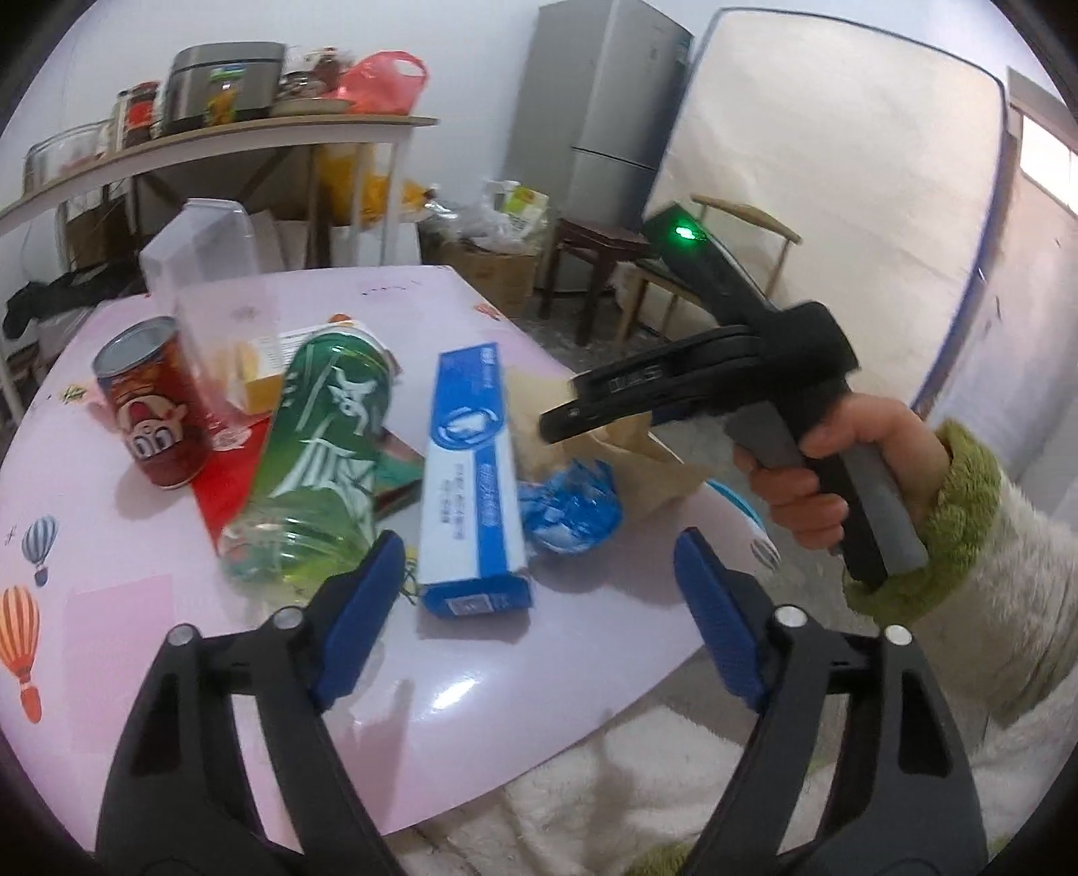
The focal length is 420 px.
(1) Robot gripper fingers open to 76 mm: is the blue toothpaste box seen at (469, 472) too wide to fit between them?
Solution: No
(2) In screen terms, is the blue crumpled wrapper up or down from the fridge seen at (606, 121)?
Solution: Down
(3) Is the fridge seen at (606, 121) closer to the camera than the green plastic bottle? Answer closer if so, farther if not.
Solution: Farther
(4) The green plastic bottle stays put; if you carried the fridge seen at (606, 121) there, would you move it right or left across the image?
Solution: Left
